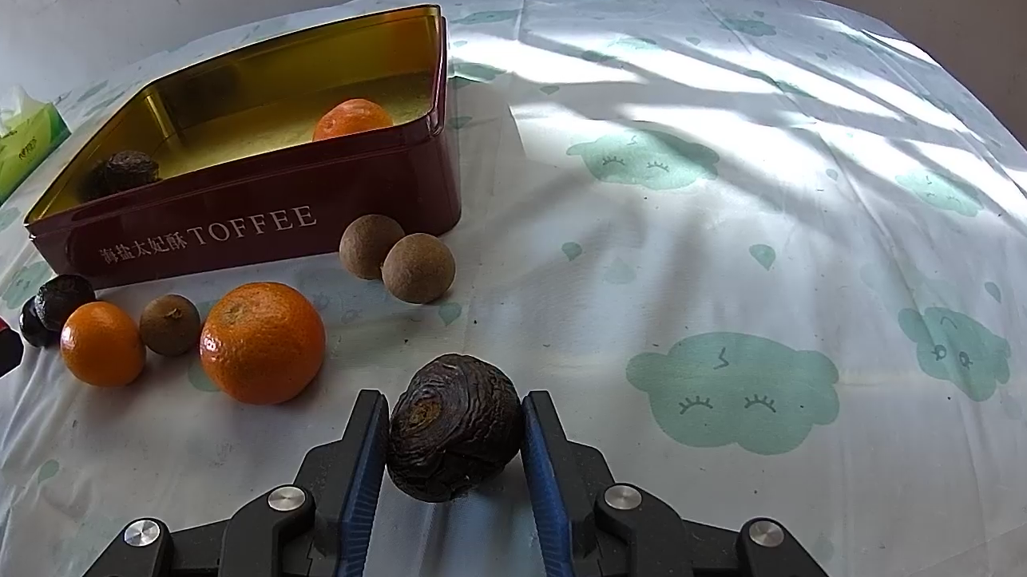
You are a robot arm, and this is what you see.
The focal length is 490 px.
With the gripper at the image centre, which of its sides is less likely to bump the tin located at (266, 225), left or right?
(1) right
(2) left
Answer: (1) right
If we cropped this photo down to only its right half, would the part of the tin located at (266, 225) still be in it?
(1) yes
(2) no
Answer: (2) no
